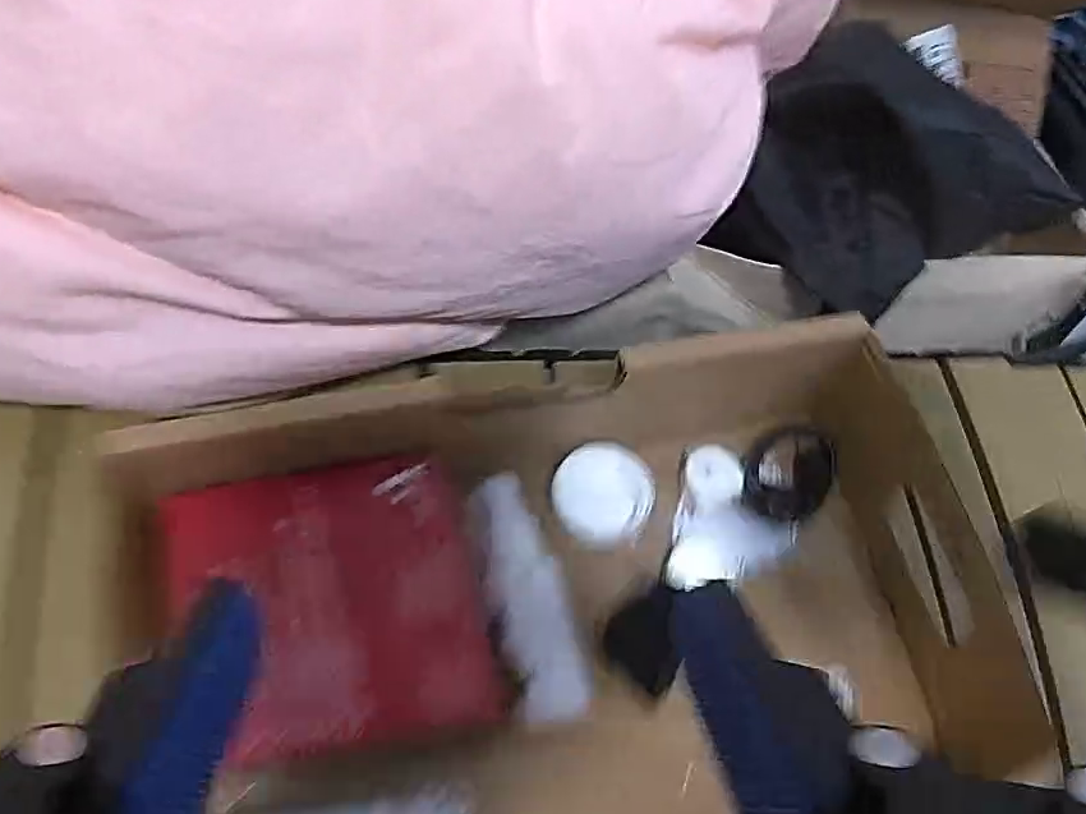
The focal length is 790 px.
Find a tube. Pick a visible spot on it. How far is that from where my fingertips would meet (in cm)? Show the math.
Where the fingertips would meet: pixel (463, 593), depth ~ 13.1 cm
Tube: pixel (537, 611), depth ~ 27.0 cm
Ahead = object depth - fingertip depth = 27.0 - 13.1 = 13.9 cm
Right of the fingertips ~ 2.6 cm
Down from the fingertips ~ 4.4 cm
Distance = sqrt(ahead**2 + right**2 + down**2) = sqrt(13.9**2 + 2.6**2 + 4.4**2) = 14.8 cm
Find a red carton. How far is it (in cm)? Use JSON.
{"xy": [343, 597], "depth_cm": 25.6}
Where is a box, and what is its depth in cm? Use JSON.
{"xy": [893, 469], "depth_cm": 29.3}
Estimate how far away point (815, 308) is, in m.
0.38
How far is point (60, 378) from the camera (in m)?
0.27
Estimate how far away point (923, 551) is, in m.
0.28
